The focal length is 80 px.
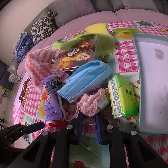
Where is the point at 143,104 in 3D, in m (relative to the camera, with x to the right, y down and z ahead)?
(0.102, 0.034, 0.105)

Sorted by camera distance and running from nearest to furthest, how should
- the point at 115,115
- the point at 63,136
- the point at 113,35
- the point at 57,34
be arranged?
the point at 63,136 → the point at 115,115 → the point at 113,35 → the point at 57,34

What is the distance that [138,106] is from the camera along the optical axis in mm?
109

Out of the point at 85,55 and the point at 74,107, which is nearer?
the point at 85,55

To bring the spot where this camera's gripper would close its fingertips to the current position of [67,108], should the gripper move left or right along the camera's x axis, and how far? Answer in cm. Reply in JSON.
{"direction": "left", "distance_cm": 4.7}

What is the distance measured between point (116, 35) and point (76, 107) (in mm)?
270

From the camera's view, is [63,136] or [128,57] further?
[128,57]

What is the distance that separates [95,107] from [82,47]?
0.123 metres

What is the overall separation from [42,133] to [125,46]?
10.21 inches

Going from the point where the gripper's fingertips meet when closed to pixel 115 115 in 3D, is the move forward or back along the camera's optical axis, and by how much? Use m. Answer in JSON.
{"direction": "back", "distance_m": 0.037}

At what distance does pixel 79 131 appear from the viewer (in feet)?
0.243

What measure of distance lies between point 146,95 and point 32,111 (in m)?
0.343

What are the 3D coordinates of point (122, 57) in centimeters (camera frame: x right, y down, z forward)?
(9.5, -6.8, 17.5)

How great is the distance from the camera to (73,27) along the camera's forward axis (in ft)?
1.694

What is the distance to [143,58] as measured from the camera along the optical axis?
0.142 m

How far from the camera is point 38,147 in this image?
48mm

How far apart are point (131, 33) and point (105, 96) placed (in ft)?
0.878

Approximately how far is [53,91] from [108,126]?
120 mm

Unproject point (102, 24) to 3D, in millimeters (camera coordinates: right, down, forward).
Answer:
(58, -206, 213)

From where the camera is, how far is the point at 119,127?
0.359ft

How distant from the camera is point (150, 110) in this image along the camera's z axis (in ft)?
0.308

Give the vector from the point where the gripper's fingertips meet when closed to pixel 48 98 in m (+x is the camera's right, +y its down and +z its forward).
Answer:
(-0.078, -0.021, 0.017)

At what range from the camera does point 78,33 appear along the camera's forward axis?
36.5cm

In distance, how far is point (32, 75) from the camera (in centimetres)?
18.6

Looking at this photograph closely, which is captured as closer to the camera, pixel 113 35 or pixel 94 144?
pixel 94 144

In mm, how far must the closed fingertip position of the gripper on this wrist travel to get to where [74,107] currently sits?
54

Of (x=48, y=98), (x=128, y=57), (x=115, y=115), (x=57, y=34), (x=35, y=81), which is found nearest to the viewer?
(x=115, y=115)
